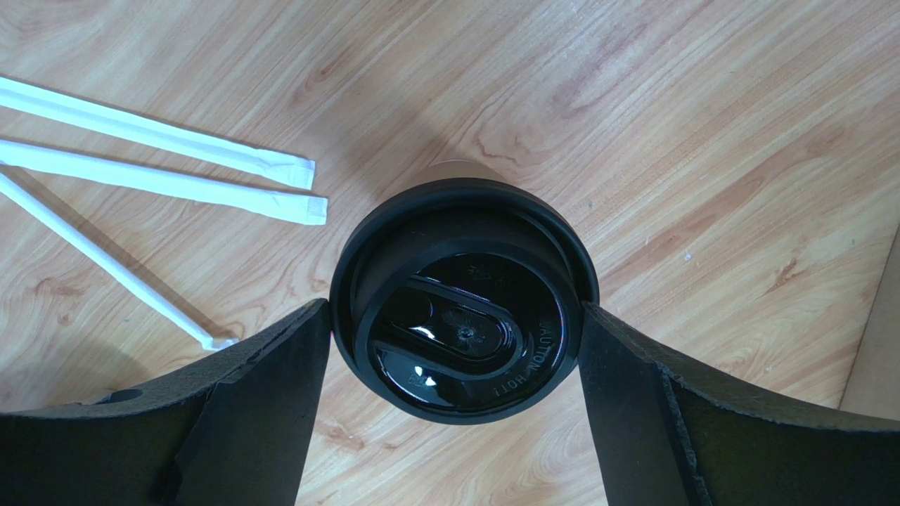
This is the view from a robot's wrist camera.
<question>How much do the fingers need to go left or right to get in line with the takeout coffee at x=463, y=298?</question>
<answer>Right 3 millimetres</answer>
